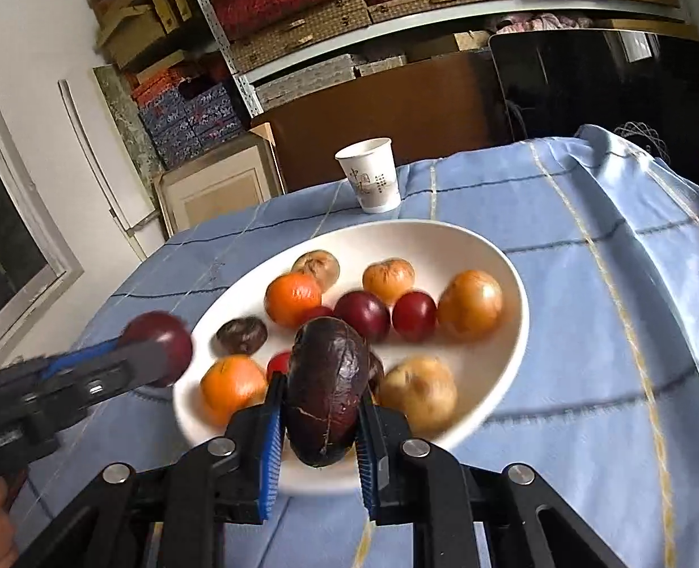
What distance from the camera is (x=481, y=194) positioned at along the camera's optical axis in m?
0.400

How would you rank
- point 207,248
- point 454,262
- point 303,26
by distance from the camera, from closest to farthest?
point 454,262 → point 207,248 → point 303,26

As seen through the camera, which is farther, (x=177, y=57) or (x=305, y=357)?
(x=177, y=57)

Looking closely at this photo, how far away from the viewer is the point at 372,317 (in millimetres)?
229

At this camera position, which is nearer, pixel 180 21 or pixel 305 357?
pixel 305 357

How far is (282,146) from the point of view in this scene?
1276 millimetres

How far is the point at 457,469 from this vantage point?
0.072 m

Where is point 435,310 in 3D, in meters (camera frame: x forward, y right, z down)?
(0.225, 0.057, 0.017)

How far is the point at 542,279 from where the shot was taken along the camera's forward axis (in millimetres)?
250

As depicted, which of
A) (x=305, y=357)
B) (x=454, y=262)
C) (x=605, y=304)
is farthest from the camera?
(x=454, y=262)

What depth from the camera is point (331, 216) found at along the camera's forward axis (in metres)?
0.488

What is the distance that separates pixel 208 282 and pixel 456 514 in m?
0.443

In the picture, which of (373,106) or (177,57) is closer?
(373,106)

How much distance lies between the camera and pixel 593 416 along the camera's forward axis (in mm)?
149

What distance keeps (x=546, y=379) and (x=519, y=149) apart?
398mm

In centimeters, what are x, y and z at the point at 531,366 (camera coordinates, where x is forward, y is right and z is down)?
(19.3, 11.5, 5.0)

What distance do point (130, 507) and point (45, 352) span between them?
55.94 inches

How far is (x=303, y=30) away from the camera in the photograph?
999 millimetres

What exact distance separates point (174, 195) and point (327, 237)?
1370 millimetres

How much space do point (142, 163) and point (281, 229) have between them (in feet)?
4.508

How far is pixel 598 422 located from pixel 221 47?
1.507 meters

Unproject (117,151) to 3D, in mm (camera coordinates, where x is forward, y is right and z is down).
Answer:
(1271, -1057, -631)

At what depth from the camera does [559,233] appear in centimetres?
28.8
